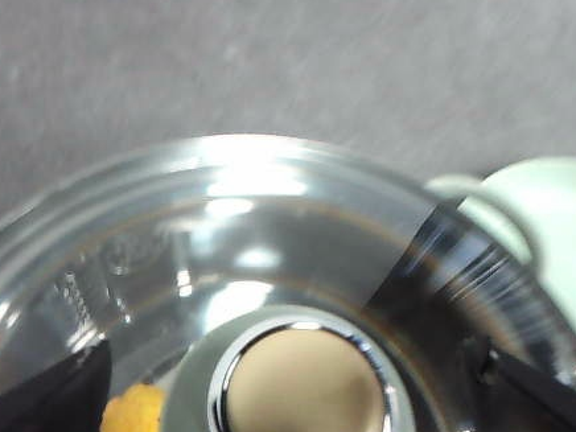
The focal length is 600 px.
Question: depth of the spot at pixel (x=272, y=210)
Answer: Roughly 25.9 cm

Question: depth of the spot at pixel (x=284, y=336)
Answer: Roughly 15.7 cm

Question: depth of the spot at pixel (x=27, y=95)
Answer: Roughly 42.2 cm

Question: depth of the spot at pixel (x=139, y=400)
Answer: Roughly 23.4 cm

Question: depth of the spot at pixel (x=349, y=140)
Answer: Roughly 44.2 cm

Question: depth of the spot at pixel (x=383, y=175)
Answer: Roughly 26.1 cm

